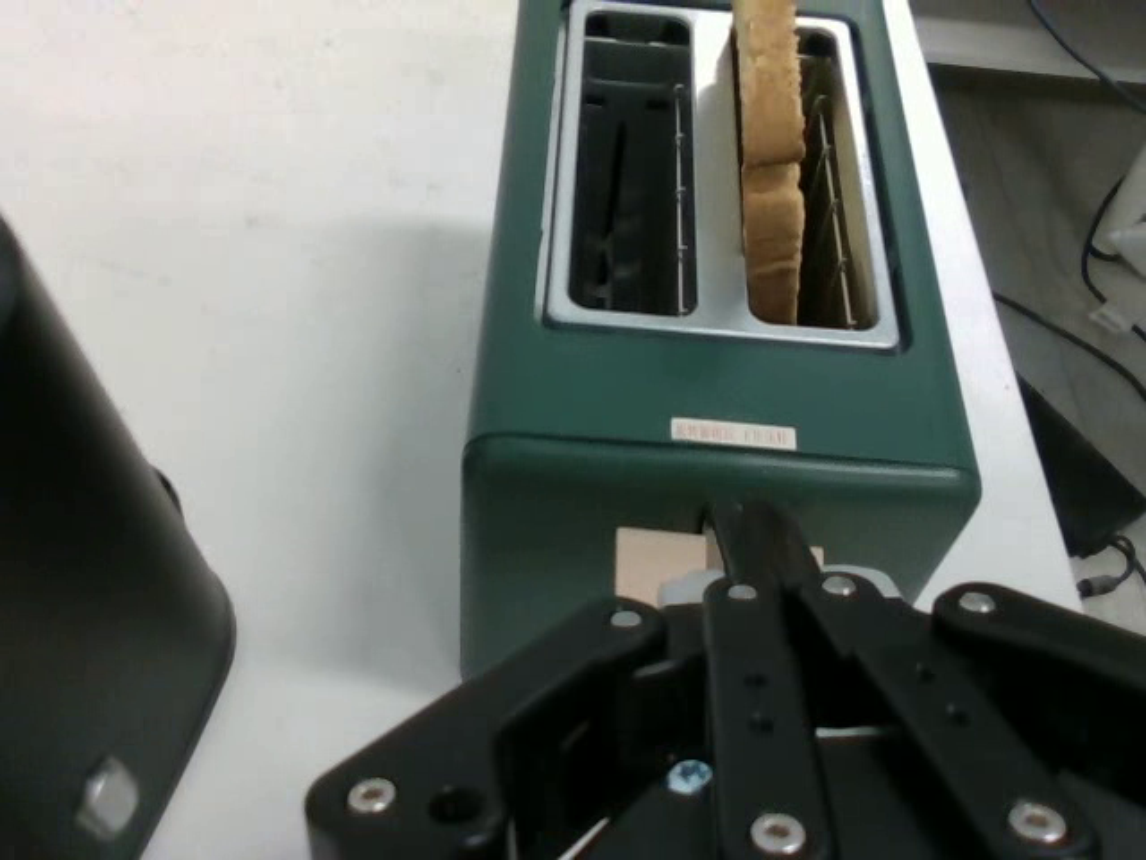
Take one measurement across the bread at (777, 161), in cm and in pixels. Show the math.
Physical size ≈ 1.3 cm
Edge pixels: (742, 163), (799, 160)
Apparent size = √((799 − 742)² + (163 − 160)²) = 57 px
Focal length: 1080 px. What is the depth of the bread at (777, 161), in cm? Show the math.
Distance = focal length × physical size / apparent size = 1080 × 1.3 / 57 = 24.6 cm
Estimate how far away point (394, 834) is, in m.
0.103
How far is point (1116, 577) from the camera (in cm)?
114.0
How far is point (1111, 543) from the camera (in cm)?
114.5
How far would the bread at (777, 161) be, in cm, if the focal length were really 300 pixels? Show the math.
Distance = focal length × physical size / apparent size = 300 × 1.3 / 57 = 6.8 cm
